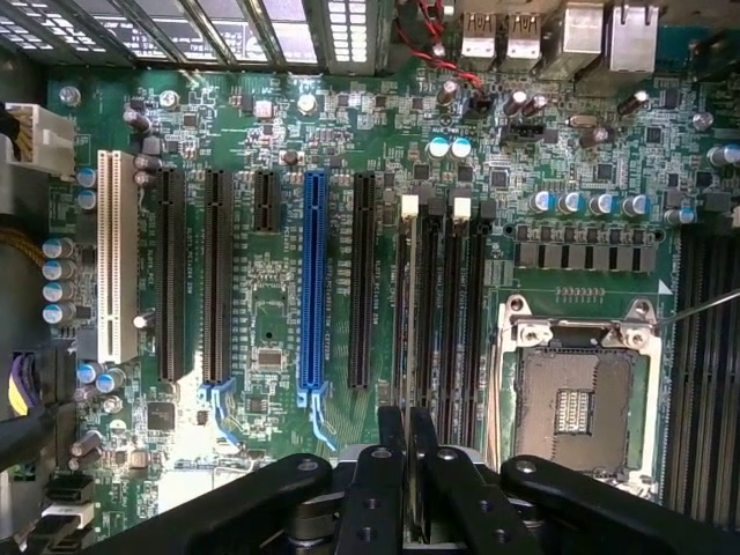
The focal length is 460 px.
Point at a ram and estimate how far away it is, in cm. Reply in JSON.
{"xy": [407, 313], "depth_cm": 19.6}
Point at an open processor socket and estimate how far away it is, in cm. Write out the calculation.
Pixel: (572, 405)
Opposite edges: (490, 388), (659, 399)
Apparent span = √((659 − 490)² + (399 − 388)²) = 169 px
True span ≈ 7.7 cm
Depth = focal length × true span ÷ apparent span = 460 × 7.7 ÷ 169 = 21.0 cm
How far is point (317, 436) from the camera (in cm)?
18.4
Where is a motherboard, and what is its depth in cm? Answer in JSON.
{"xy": [267, 301], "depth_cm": 19.8}
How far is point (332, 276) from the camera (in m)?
0.197
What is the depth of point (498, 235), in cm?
19.7
